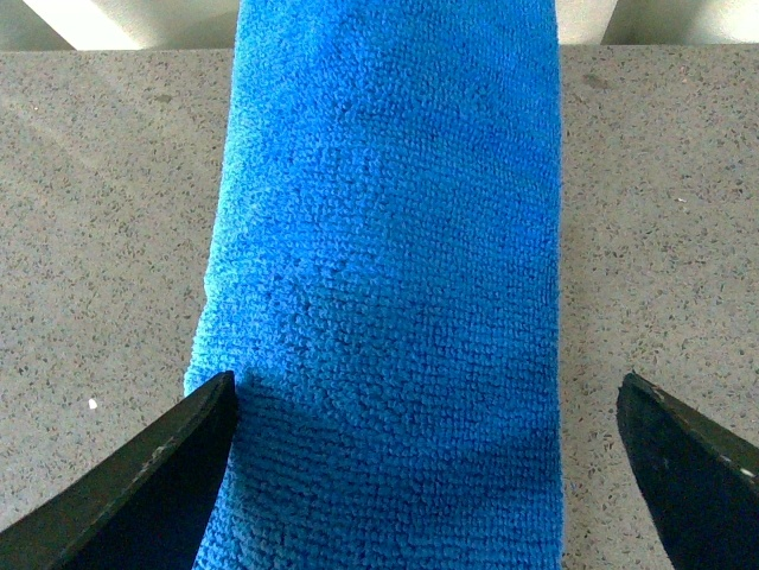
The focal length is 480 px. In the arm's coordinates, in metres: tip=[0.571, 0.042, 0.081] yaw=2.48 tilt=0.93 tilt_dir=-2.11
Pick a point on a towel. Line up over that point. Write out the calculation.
Towel: pixel (381, 273)
Where the gripper would land: (420, 391)
Error right in the image: about -0.007 m
Error up in the image: about 0.021 m
Image right, in the arm's axes = (cos(yaw), sin(yaw)) = (cos(2.48), sin(2.48)) = (-0.789, 0.614)
Image up, in the arm's axes = (-sin(yaw), cos(yaw)) = (-0.614, -0.789)
Move = error right * image right + error up * image up = -0.007 * (-0.789, 0.614) + 0.021 * (-0.614, -0.789) = (-0.007, -0.021) m
New position = tip + move = (0.571, 0.042) + (-0.007, -0.021) = (0.564, 0.021) m
Distance to move = sqrt((-0.007)^2 + (-0.021)^2) = 0.022 m
Lined up already (within 0.02 m)? 0.022 >= 0.02, so no
